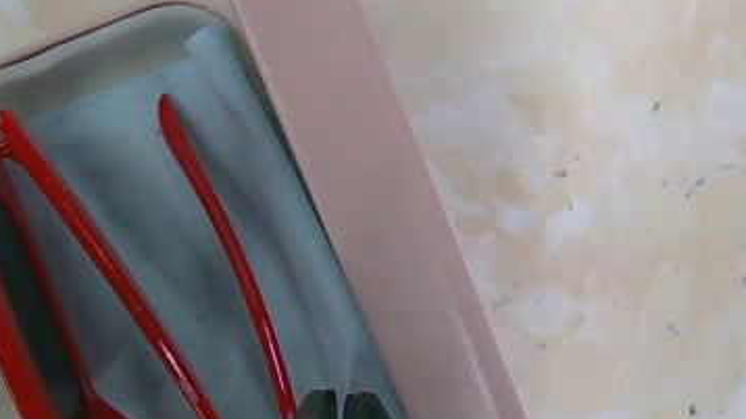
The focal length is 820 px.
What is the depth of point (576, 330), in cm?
19.6
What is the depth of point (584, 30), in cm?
19.0
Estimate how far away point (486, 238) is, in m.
0.190
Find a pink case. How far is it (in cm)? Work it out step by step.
Position in the image: (301, 21)
Edges: (323, 221), (429, 178)
Size in the image = √((429 - 323)² + (221 - 178)²) = 114 px
True size ≈ 1.4 cm
Distance = focal length × true size / size in the image = 820 × 1.4 / 114 = 10.1 cm
